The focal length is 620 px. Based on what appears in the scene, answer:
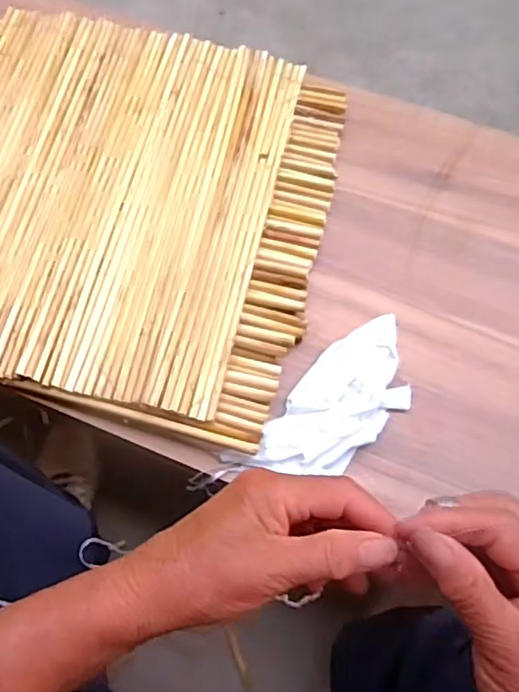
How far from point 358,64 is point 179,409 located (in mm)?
835

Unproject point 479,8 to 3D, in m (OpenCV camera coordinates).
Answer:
(0.371, -0.590, 1.171)

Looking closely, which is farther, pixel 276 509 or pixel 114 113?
pixel 114 113

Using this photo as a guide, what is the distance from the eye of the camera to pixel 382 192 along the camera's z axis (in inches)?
27.23

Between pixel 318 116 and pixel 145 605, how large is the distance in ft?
1.892

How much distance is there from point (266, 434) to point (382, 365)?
12.9cm

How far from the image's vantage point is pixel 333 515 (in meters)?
0.302

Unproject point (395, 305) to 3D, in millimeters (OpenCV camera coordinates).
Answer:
(129, -41, 649)

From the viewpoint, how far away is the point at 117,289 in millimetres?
582

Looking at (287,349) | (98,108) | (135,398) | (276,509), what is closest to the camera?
(276,509)

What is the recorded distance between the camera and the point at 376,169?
702 millimetres

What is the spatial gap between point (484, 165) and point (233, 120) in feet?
0.912

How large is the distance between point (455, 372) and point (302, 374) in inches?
5.76

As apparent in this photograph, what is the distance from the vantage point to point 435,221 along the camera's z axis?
2.265 ft

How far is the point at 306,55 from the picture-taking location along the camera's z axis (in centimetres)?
112.8

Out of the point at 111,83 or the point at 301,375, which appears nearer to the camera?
the point at 301,375

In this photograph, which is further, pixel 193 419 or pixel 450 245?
pixel 450 245

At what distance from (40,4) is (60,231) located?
0.425 metres

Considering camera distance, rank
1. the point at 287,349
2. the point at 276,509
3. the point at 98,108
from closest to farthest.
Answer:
the point at 276,509, the point at 287,349, the point at 98,108

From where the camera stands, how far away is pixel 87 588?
10.81 inches

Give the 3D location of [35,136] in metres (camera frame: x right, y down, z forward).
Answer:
(-0.242, -0.225, 0.632)

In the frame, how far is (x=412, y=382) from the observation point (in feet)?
2.024

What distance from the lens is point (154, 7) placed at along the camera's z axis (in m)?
1.083
